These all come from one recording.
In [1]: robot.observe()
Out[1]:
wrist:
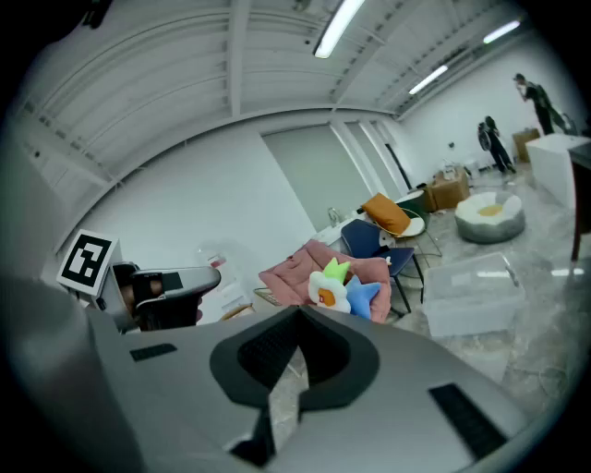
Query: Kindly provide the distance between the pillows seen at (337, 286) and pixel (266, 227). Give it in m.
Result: 1.07 m or so.
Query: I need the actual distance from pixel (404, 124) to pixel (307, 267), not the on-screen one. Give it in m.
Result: roughly 5.32 m
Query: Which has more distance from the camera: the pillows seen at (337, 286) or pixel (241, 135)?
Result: Pixel (241, 135) is farther.
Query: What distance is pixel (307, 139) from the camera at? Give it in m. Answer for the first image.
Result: About 2.05 m.
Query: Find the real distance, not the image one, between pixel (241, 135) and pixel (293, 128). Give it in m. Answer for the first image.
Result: About 0.92 m apart.
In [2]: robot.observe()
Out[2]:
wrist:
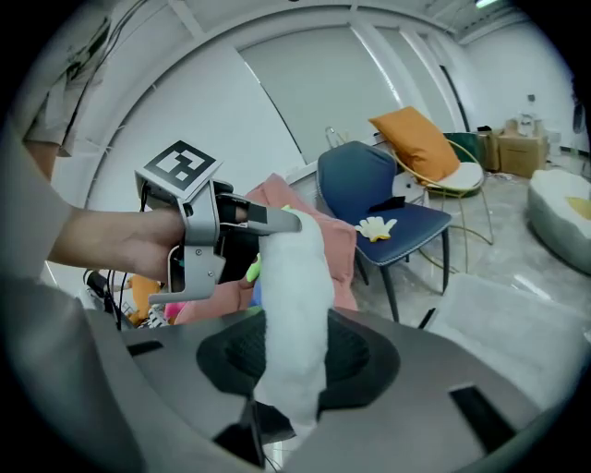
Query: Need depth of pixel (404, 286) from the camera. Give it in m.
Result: About 0.67 m.
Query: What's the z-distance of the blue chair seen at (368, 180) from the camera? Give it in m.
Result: It's about 0.65 m away.
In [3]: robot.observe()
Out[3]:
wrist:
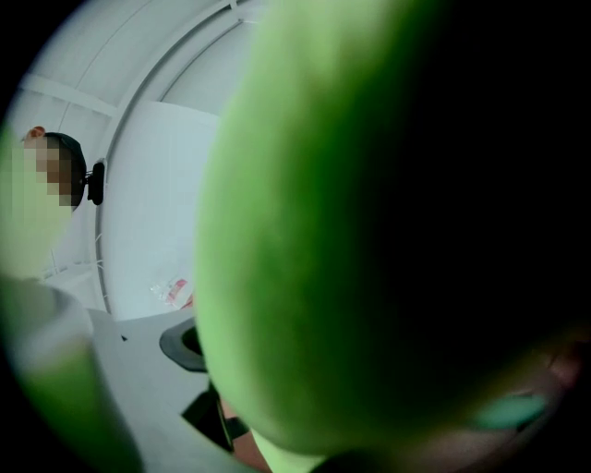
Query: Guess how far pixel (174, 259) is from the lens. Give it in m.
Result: Approximately 0.83 m.
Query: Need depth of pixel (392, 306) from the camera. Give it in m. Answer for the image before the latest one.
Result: 0.47 m.
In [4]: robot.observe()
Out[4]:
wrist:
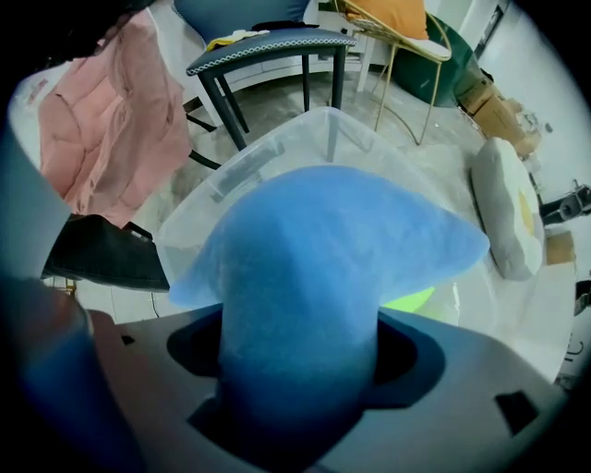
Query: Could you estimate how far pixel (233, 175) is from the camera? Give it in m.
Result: 0.23 m.
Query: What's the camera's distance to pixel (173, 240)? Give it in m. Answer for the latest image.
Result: 0.22 m.
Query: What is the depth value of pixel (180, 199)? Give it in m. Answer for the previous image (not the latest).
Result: 0.75 m from the camera.
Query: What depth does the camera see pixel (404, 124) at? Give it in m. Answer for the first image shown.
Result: Close to 3.00 m.
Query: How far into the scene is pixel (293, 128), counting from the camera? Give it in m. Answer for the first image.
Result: I'd say 1.98 m.
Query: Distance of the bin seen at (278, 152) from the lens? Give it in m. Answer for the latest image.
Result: 0.25 m.
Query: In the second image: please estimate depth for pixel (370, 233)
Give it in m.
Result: The depth is 0.51 m.
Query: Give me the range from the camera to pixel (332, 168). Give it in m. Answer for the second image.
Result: 0.65 m or so.
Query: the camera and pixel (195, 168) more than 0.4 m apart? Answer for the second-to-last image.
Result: Yes
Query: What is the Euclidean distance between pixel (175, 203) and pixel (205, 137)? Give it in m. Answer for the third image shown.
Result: I'd say 0.49 m.
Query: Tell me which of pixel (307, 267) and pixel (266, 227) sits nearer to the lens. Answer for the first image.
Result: It's pixel (307, 267).
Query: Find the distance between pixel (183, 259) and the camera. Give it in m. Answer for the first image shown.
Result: Somewhere near 1.22 m.
